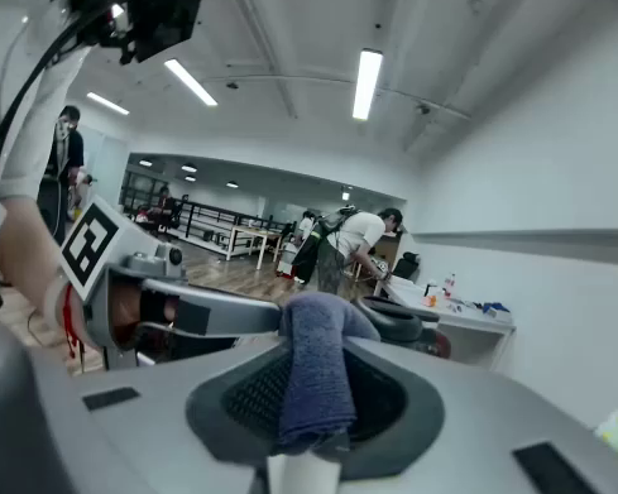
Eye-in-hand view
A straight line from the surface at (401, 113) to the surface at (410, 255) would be 2.5 m long.
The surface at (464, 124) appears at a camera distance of 1.9 m.
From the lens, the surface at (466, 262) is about 1.8 m away.
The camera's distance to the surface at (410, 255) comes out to 3.2 m.
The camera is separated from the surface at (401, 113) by 2.6 m.
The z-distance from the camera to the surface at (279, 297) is 2.6 m.
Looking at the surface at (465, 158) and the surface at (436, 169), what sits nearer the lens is the surface at (465, 158).
